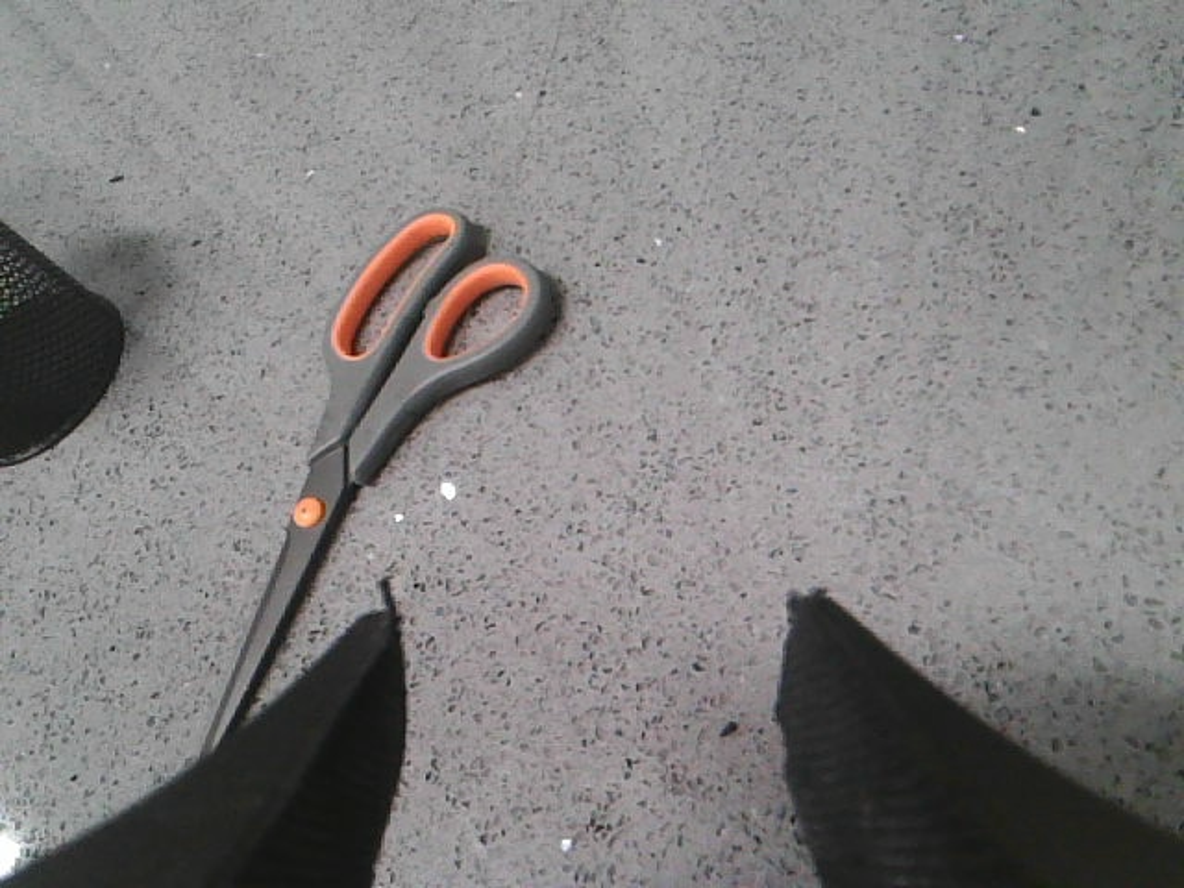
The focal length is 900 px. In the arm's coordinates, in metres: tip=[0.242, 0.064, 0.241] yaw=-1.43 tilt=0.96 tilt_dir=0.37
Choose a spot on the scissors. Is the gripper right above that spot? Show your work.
Scissors: at (383, 387)
Where the gripper would land: (766, 818)
Gap right in the picture ~ -0.108 m
Gap up in the picture ~ 0.137 m
Picture right, in the arm's axes = (cos(yaw), sin(yaw)) = (cos(-1.43), sin(-1.43)) = (0.140, -0.990)
Picture up, in the arm's axes = (-sin(yaw), cos(yaw)) = (0.990, 0.140)
Move = gap right * picture right + gap up * picture up = -0.108 * (0.140, -0.990) + 0.137 * (0.990, 0.140) = (0.121, 0.126) m
New position = tip + move = (0.242, 0.064) + (0.121, 0.126) = (0.363, 0.190) m
Distance to move = sqrt(0.121**2 + 0.126**2) = 0.175 m
Lined up (within 0.02 m)? 0.175 >= 0.02, so no
